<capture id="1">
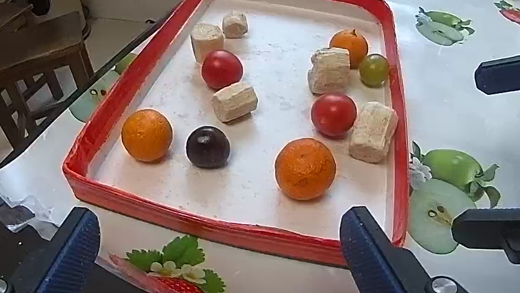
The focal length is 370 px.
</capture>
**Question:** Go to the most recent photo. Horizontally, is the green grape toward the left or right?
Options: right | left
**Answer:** right

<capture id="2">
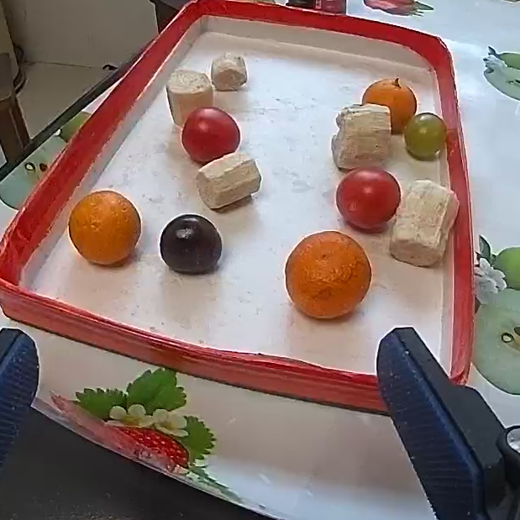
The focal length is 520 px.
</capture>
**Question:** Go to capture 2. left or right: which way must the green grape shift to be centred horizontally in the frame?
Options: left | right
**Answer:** left

